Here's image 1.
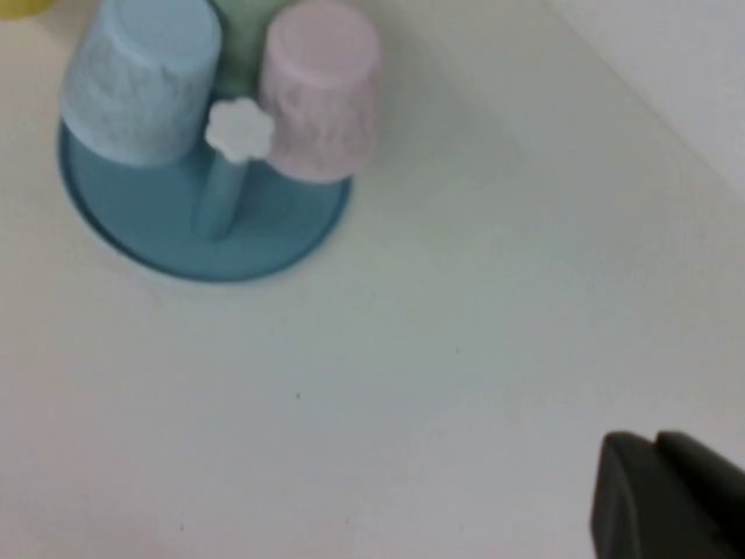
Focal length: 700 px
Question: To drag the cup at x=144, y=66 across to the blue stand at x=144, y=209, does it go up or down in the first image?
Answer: down

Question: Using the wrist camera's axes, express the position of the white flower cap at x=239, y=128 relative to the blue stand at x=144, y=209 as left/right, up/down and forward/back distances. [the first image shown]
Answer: 8.1 centimeters to the right, then 2.5 centimeters up, then 11.4 centimeters back

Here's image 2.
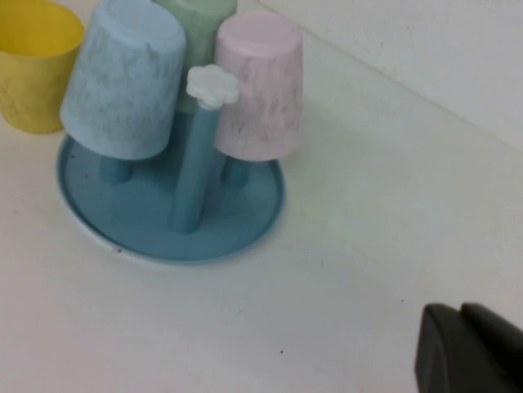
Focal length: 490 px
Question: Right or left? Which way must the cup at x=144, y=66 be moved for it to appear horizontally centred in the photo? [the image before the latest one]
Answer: right

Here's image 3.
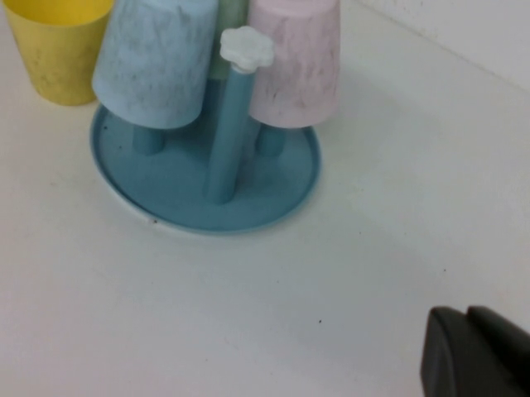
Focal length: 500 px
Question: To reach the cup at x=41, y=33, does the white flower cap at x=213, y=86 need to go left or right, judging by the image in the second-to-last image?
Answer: left

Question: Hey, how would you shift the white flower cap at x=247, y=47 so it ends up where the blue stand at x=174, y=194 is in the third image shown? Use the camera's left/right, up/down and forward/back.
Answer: 5.9 centimeters to the left, then 8.0 centimeters down, then 10.1 centimeters forward

